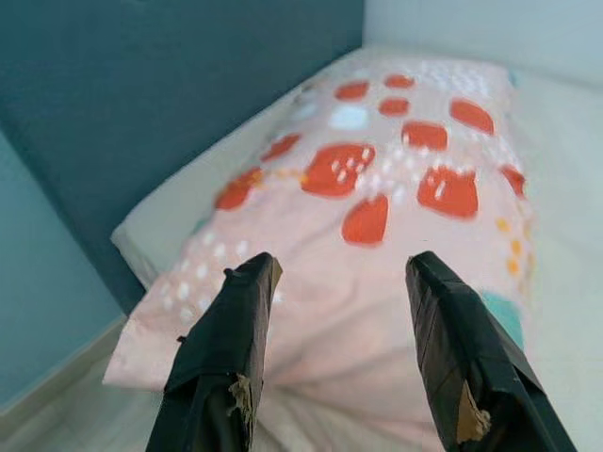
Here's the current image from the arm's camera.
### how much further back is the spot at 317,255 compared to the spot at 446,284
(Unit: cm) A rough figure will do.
26 cm.

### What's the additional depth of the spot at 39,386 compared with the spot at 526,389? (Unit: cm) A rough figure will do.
74 cm.

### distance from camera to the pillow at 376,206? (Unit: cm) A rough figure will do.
36 cm.

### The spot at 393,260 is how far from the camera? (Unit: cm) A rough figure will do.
33 cm.

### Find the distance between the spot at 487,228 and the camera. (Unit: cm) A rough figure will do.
35 cm.

